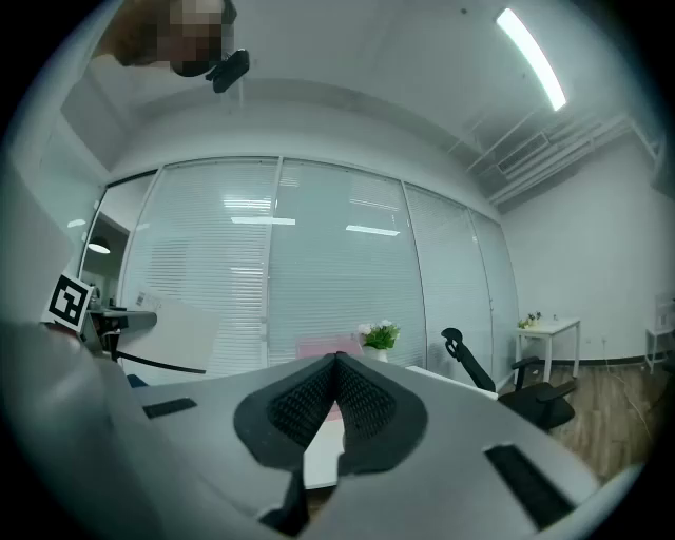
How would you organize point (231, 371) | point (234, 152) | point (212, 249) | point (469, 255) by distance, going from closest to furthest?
point (231, 371), point (212, 249), point (234, 152), point (469, 255)

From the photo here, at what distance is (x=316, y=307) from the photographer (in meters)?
0.904

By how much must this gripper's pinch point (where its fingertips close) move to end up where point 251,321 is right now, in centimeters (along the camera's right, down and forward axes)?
(-46.7, 23.0, 68.3)

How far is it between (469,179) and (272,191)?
10.094 feet

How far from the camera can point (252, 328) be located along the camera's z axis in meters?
0.782

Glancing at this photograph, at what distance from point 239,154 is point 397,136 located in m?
1.907

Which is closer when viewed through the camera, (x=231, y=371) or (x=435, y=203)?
(x=231, y=371)

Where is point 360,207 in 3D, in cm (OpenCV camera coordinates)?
(17.0, -48.1, 117.5)

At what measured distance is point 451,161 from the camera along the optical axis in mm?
2001

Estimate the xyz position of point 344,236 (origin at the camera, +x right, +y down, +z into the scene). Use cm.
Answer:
(4.2, -22.4, 107.0)

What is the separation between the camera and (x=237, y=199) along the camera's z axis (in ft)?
3.051

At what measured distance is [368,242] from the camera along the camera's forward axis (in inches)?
43.78

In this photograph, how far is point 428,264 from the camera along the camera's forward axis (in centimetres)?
123.3

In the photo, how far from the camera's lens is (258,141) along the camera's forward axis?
1088mm

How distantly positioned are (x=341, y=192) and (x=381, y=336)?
41.18 inches

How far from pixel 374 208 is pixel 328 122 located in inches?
47.45

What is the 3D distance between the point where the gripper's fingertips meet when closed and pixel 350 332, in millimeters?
876

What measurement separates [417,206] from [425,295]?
2.800ft

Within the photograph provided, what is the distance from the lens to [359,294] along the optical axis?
3.259 ft

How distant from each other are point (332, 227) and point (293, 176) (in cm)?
51.7

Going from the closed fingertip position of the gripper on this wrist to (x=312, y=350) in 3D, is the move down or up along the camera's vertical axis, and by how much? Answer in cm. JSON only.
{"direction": "down", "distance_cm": 38.4}

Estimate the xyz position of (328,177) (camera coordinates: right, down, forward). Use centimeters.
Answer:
(-7.7, -73.7, 117.3)

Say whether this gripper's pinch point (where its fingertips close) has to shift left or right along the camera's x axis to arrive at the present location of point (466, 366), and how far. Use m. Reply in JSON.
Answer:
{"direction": "right", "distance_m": 0.764}

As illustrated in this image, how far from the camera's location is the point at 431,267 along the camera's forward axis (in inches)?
48.67

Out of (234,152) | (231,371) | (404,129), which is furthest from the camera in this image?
(404,129)

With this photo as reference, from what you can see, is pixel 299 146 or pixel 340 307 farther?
pixel 299 146

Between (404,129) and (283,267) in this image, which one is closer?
(283,267)
